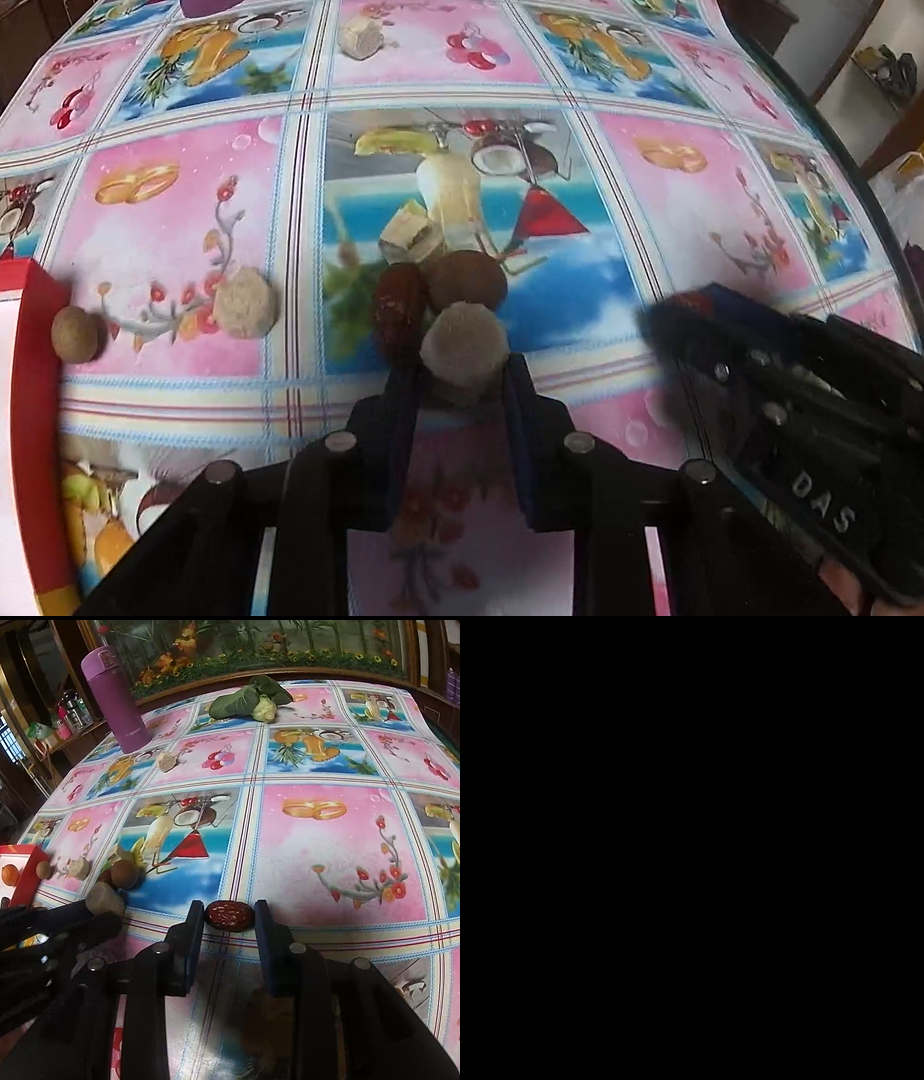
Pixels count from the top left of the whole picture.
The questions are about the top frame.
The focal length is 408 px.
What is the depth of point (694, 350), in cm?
11.7
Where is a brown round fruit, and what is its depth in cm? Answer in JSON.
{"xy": [468, 280], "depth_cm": 12.6}
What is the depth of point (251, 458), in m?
0.105
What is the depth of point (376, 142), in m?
0.177
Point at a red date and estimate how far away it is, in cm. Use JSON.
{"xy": [397, 307], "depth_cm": 12.4}
